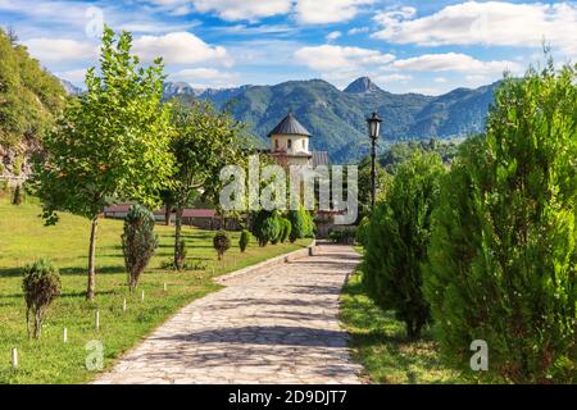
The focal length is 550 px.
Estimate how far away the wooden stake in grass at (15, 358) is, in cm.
842.2
